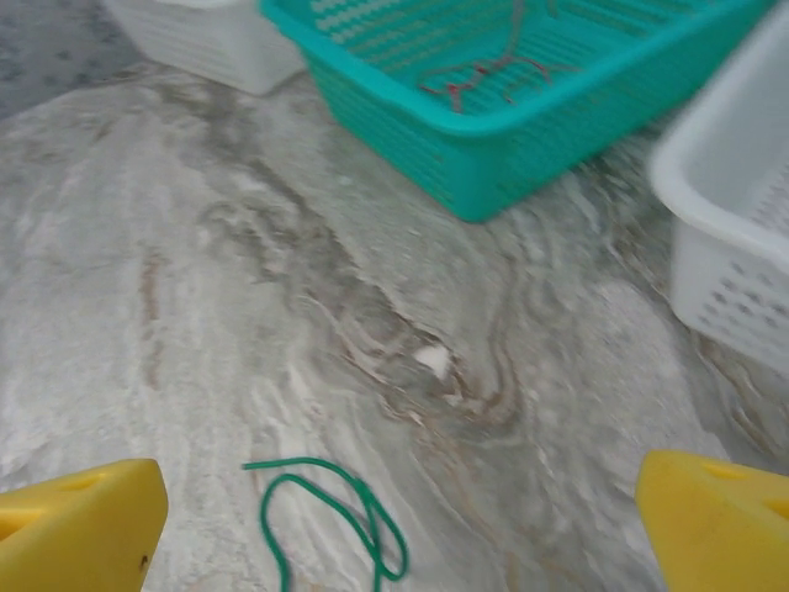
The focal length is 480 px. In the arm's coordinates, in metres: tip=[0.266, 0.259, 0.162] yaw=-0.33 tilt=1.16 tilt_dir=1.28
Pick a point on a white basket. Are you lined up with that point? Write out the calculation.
White basket: at (719, 169)
Where the gripper would land, going straight down: below the image
Error right in the image ≈ 0.170 m
Error up in the image ≈ 0.186 m
Image right, in the arm's axes = (cos(yaw), sin(yaw)) = (cos(-0.33), sin(-0.33)) = (0.946, -0.324)
Image up, in the arm's axes = (-sin(yaw), cos(yaw)) = (0.324, 0.946)
Move = error right × image right + error up × image up = 0.170 × (0.946, -0.324) + 0.186 × (0.324, 0.946) = (0.221, 0.121) m
Target = tip + move = (0.266, 0.259) + (0.221, 0.121) = (0.487, 0.380) m
Length of the move = √(0.221² + 0.121²) = 0.252 m
Lined up (within 0.02 m)? 0.252 ≥ 0.02, so no
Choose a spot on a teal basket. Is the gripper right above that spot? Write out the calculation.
Teal basket: at (596, 67)
Where the gripper would land, going straight down: below the image
Error right in the image ≈ 0.107 m
Error up in the image ≈ 0.228 m
Image right, in the arm's axes = (cos(yaw), sin(yaw)) = (cos(-0.33), sin(-0.33)) = (0.946, -0.324)
Image up, in the arm's axes = (-sin(yaw), cos(yaw)) = (0.324, 0.946)
Move = error right × image right + error up × image up = 0.107 × (0.946, -0.324) + 0.228 × (0.324, 0.946) = (0.175, 0.181) m
Target = tip + move = (0.266, 0.259) + (0.175, 0.181) = (0.441, 0.440) m
Length of the move = √(0.175² + 0.181²) = 0.252 m
Lined up (within 0.02 m)? 0.252 ≥ 0.02, so no
